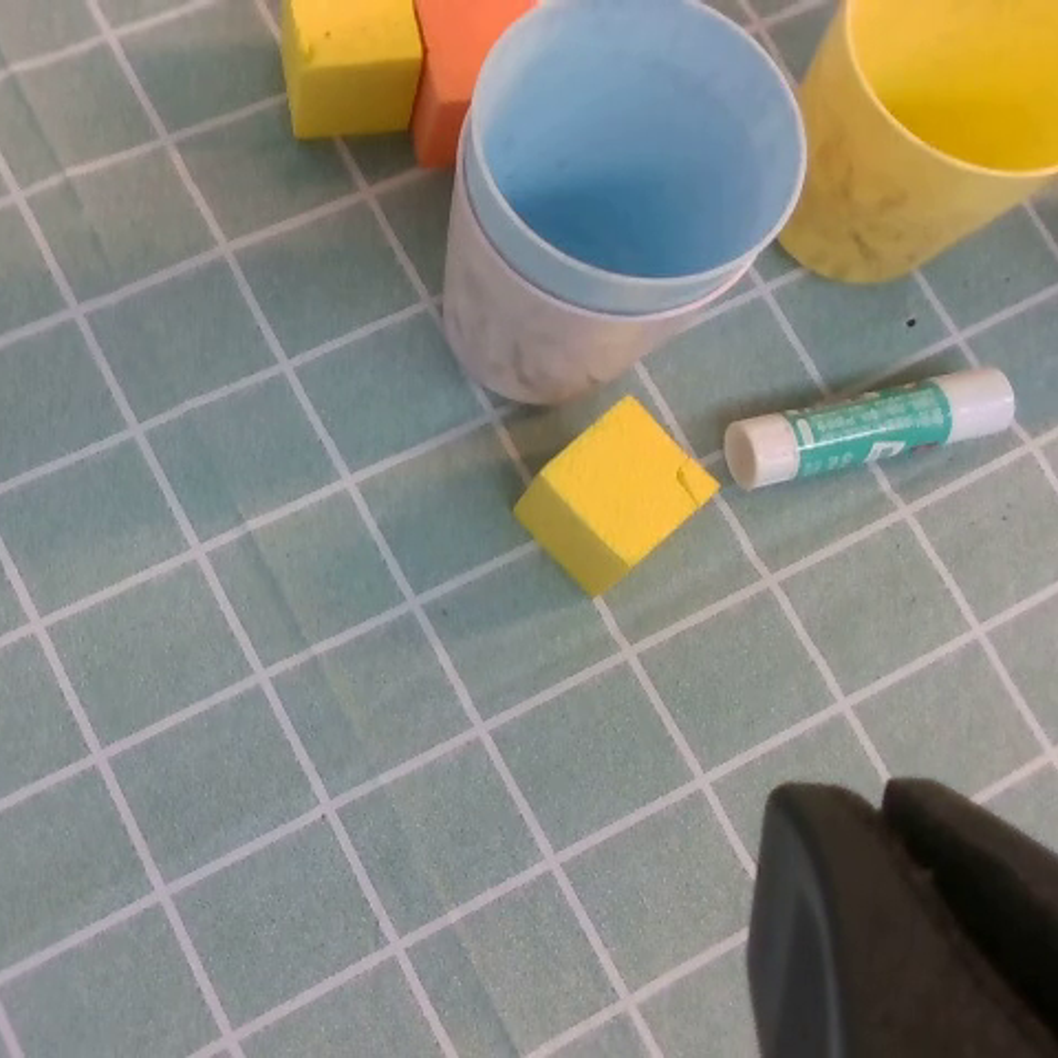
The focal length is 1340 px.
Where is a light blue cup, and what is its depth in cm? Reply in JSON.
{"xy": [638, 153], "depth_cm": 34.4}
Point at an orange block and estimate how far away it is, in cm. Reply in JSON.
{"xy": [452, 49], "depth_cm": 37.3}
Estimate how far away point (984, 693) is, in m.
0.38
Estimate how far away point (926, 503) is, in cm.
39.5
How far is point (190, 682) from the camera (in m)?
0.36
